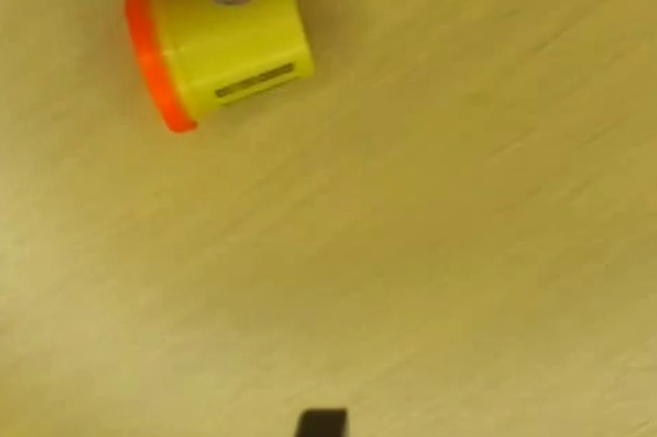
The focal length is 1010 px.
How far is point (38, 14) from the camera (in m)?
0.380
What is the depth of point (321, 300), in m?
0.452
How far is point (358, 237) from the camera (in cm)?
43.6
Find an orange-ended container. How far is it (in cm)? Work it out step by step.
Position in the image: (221, 46)
Edge pixels: (140, 68), (300, 20)
Apparent size = √((300 - 140)² + (68 - 20)²) = 167 px
Real size ≈ 5.6 cm
Depth = focal length · real size / apparent size = 1010 · 5.6 / 167 = 33.9 cm
